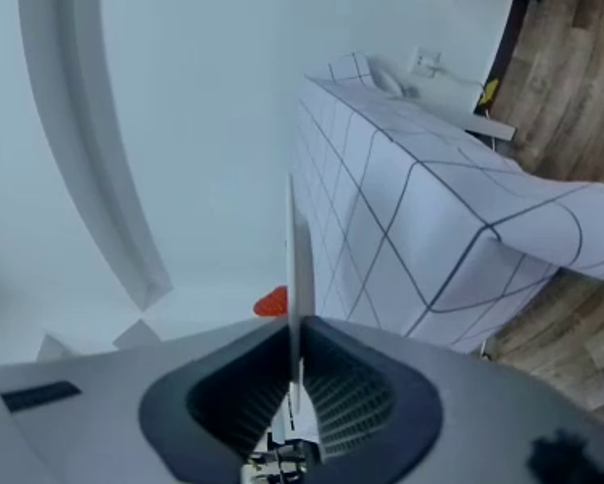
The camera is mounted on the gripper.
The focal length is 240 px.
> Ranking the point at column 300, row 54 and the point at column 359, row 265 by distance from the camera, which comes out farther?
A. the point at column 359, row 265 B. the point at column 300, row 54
B.
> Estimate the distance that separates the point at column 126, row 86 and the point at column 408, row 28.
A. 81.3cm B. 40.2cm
A.
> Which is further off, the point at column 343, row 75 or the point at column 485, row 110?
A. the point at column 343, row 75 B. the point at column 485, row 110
B.
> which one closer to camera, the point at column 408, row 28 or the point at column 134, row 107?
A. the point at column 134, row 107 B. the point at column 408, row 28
B.
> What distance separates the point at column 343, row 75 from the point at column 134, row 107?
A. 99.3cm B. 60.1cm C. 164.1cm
B.
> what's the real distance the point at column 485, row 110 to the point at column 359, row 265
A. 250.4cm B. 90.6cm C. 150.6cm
B.
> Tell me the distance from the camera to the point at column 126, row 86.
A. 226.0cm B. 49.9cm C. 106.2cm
B.
